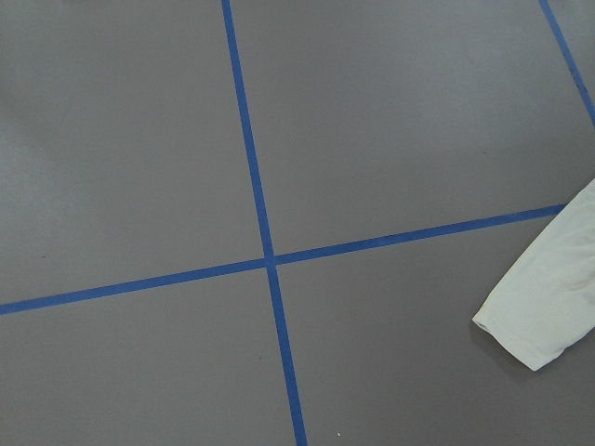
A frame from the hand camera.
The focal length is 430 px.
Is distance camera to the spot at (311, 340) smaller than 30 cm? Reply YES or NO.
NO

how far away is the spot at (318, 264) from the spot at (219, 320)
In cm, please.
approx. 11 cm

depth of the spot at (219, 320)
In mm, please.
approx. 427 mm

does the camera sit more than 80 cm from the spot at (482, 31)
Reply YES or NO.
NO

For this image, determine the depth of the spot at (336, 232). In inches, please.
approx. 18 in

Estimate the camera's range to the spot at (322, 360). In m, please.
approx. 0.42 m

